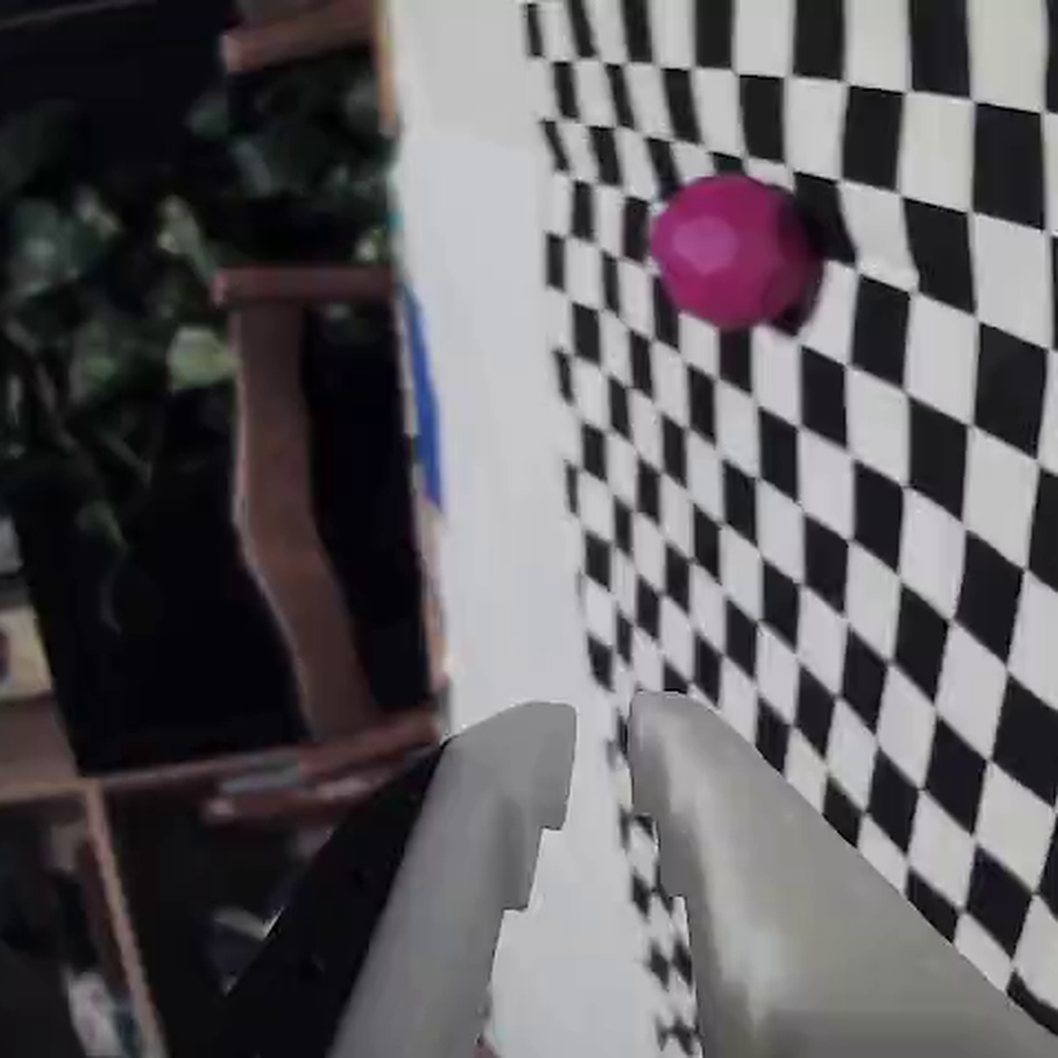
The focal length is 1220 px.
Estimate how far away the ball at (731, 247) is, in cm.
26.0
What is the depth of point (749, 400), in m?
0.29
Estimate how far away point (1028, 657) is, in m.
0.20
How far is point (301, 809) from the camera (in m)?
1.36
